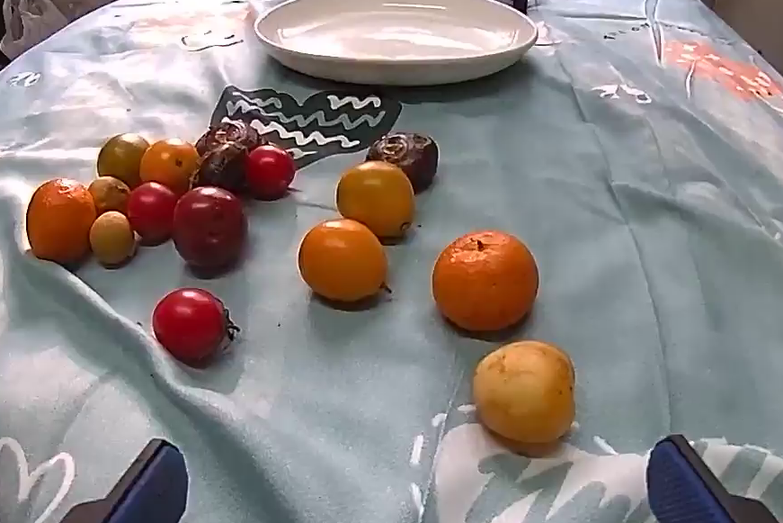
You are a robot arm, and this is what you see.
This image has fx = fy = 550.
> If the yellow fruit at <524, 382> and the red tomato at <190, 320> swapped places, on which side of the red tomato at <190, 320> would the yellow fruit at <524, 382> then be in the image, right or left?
left
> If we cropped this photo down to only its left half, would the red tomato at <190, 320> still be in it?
yes
